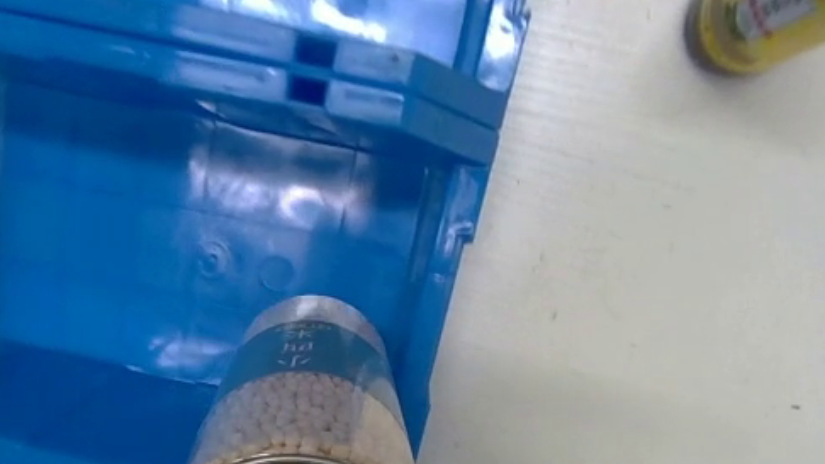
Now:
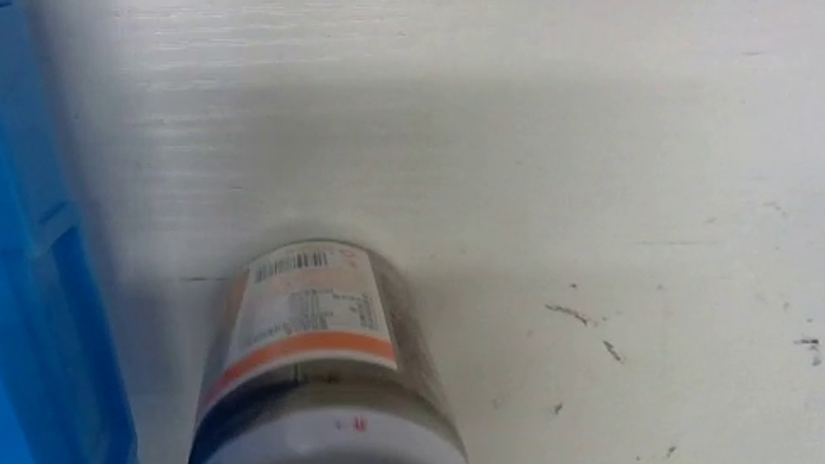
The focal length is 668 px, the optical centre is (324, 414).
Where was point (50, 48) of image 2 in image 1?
out of view
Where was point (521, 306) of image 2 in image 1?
out of view
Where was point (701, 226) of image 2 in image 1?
out of view
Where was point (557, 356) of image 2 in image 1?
out of view
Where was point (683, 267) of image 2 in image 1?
out of view
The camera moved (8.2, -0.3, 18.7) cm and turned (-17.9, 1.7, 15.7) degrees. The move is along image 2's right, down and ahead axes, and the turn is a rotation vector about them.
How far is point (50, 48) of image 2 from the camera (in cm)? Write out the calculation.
Same point in image 1: out of view, so can't triangulate
Depth by eye ≈ 15.6 cm
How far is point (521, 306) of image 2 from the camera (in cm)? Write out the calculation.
Same point in image 1: out of view, so can't triangulate
Depth by eye ≈ 20.4 cm
